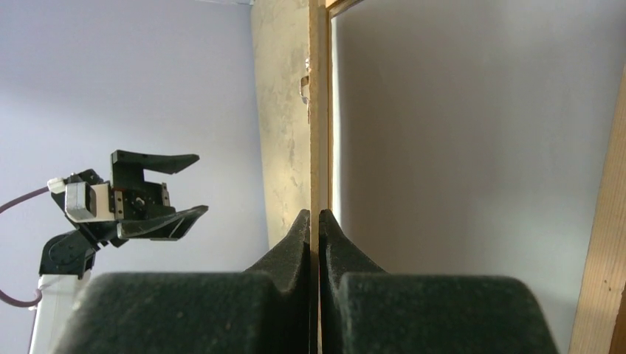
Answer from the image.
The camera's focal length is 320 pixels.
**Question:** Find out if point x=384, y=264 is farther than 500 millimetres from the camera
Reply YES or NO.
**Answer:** NO.

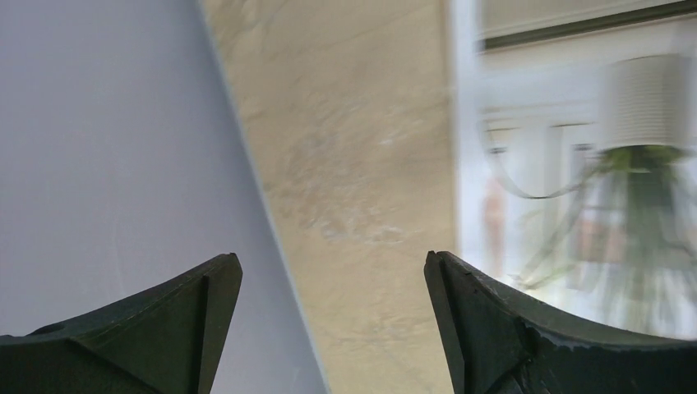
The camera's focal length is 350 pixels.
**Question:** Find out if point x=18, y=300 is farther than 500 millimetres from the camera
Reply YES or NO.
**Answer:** NO.

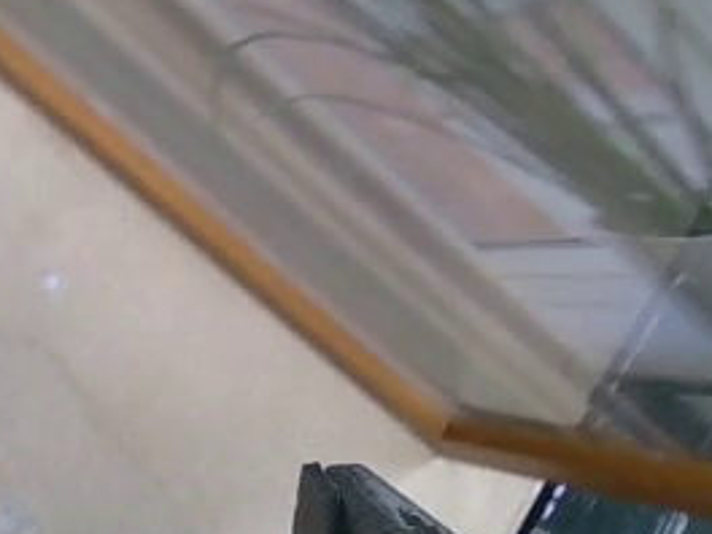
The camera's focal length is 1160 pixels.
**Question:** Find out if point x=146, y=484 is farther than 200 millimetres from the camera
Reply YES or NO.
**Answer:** YES.

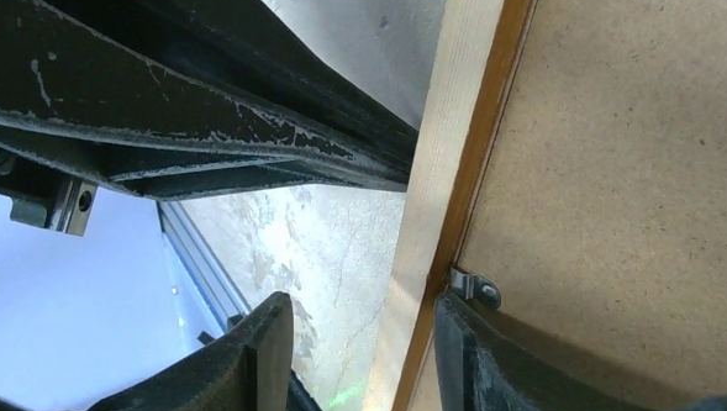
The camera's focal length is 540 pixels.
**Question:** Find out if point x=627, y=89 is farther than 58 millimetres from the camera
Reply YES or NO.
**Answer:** YES.

